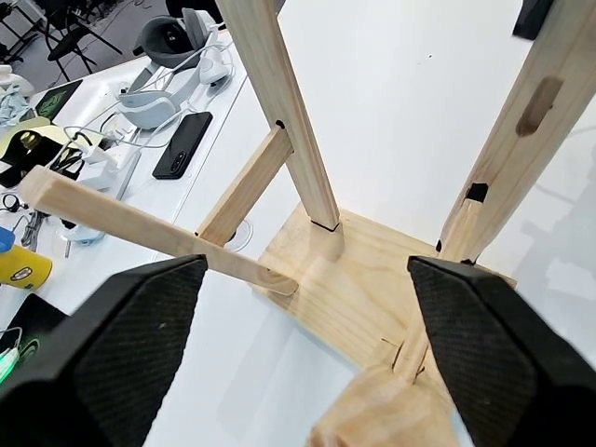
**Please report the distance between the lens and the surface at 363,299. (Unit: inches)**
It's 10.4 inches away.

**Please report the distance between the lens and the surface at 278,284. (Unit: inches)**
It's 10.4 inches away.

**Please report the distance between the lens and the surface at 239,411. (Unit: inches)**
It's 11.6 inches away.

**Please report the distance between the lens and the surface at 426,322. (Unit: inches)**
It's 3.6 inches away.

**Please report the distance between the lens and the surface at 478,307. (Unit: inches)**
It's 2.5 inches away.

